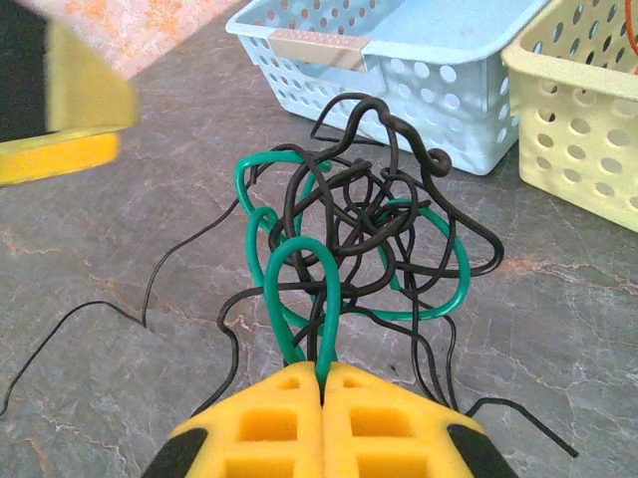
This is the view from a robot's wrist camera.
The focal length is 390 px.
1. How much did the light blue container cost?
Can't tell from the photo
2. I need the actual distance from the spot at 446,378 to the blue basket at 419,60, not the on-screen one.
roughly 0.141 metres
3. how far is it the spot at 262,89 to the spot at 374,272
roughly 0.251 metres
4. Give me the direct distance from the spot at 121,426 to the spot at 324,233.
roughly 0.156 metres
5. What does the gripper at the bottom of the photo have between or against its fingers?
A green cable
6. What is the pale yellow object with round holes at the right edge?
A plastic basket
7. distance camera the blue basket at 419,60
roughly 0.171 metres
